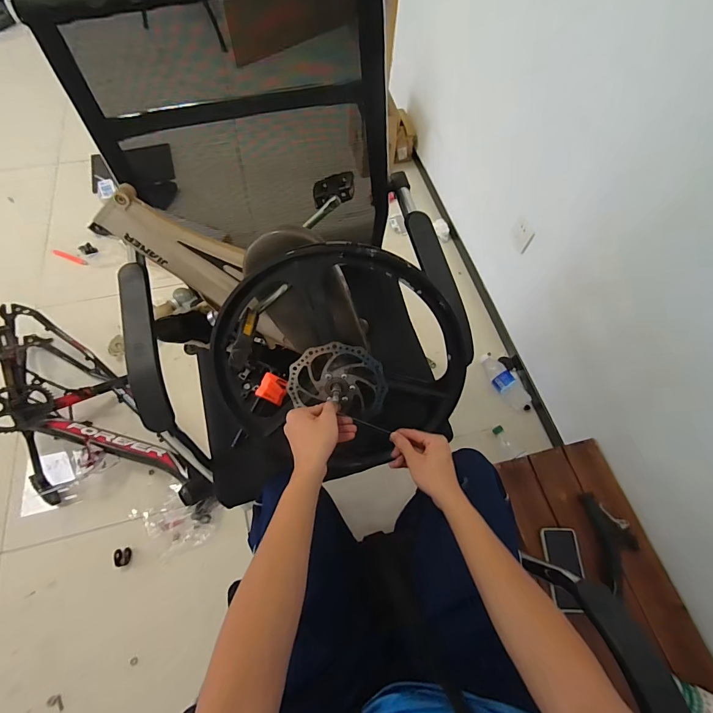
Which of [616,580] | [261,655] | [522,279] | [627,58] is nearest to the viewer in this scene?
[261,655]

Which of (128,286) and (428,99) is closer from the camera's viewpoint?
(128,286)

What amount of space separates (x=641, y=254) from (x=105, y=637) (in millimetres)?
1519

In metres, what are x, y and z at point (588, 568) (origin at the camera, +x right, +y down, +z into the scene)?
(0.513, 0.468, 0.825)

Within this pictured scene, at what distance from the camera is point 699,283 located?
66.8cm

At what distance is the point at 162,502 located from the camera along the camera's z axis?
3.451ft

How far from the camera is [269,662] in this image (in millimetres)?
330

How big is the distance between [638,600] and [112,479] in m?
1.373

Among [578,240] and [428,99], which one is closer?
[578,240]

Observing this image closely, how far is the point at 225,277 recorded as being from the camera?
61.9 centimetres

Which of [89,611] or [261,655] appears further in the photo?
[89,611]

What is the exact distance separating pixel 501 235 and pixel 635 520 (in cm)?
86.0

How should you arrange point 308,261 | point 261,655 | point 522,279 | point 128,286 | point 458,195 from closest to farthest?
1. point 261,655
2. point 308,261
3. point 128,286
4. point 522,279
5. point 458,195

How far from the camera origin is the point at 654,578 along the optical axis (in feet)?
2.736

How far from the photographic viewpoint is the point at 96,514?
1067 mm

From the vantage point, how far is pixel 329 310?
57.7 cm

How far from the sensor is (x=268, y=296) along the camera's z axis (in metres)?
0.587

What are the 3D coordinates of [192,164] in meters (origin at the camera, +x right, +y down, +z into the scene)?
(-0.727, -0.855, 1.660)

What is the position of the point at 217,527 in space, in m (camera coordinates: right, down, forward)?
(-0.387, 0.478, 1.044)

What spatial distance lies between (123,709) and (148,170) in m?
1.753

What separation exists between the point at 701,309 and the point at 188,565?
1301mm

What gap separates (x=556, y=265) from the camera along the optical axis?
1025 mm

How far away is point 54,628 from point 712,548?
152.5 cm
